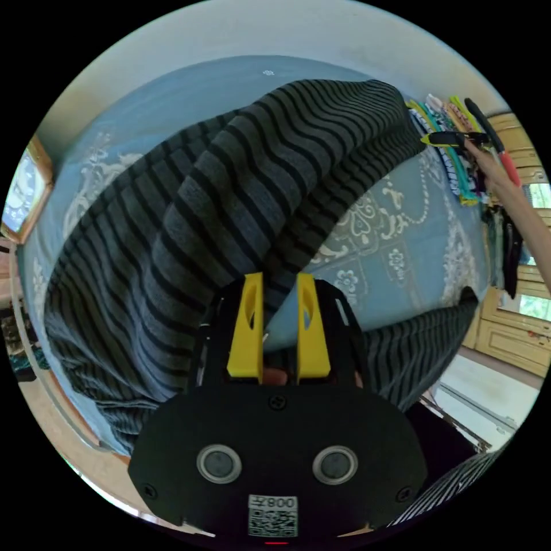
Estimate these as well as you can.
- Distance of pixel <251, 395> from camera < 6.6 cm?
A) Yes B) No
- A
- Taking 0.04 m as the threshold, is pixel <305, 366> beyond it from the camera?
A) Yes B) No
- A
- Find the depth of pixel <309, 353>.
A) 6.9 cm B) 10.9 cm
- A
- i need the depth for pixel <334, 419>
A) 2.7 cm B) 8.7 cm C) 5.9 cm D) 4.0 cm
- D
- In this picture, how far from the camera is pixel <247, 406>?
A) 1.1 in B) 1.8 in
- B
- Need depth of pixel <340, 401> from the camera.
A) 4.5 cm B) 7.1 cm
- A
